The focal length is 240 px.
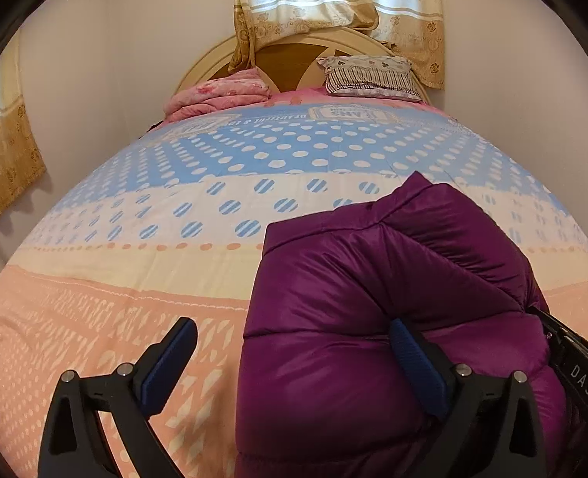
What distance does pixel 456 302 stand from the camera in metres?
0.09

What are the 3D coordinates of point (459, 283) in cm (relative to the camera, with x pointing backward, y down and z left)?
(-9.2, 2.0, -7.9)

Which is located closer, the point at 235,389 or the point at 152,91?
the point at 235,389

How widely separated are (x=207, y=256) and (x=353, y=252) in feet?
0.57

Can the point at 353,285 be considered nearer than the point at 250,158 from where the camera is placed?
Yes

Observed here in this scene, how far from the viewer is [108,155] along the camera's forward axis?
145.1 centimetres

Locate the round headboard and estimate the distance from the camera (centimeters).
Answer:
(289, 59), 122.6 centimeters

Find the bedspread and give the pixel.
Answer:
[135,293]

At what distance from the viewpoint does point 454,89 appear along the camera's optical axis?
115.5 centimetres

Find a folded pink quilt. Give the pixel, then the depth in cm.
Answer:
(216, 95), 102.6 cm

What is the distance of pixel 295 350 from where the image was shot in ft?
0.29

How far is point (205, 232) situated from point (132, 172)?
43.3 cm

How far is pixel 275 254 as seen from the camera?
0.12 meters

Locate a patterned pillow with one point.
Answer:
(371,77)

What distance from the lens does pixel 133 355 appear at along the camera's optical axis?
15.0cm

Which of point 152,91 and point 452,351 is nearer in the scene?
point 452,351

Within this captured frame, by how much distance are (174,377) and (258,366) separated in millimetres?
36

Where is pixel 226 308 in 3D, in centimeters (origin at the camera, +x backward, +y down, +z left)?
(-18.5, 5.7, 5.6)

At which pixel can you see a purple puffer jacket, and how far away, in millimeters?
(366, 286), 103 millimeters

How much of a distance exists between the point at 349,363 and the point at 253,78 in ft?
5.03

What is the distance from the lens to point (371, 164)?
1.237 ft

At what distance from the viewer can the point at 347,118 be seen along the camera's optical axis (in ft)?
2.14
